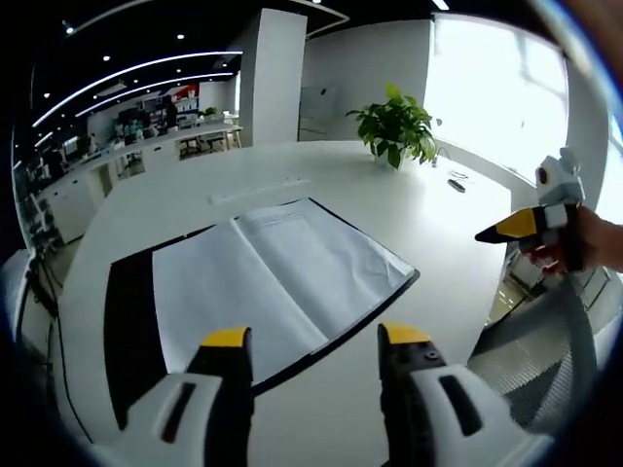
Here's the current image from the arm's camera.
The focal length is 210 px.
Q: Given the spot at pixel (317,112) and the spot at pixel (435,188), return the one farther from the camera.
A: spot at pixel (317,112)
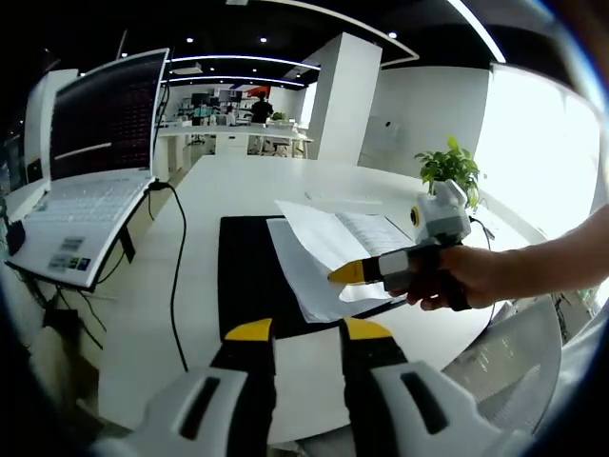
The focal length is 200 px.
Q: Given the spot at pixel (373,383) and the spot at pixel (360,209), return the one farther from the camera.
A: spot at pixel (360,209)
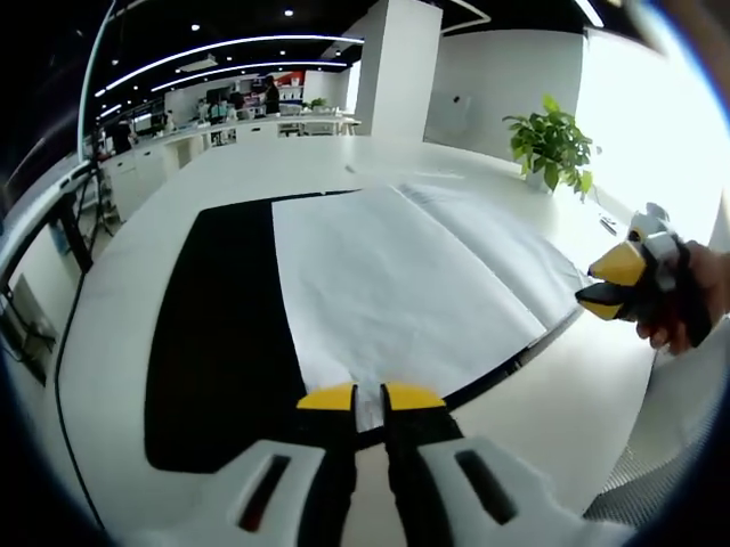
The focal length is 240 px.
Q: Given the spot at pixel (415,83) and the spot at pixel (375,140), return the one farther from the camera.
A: spot at pixel (415,83)
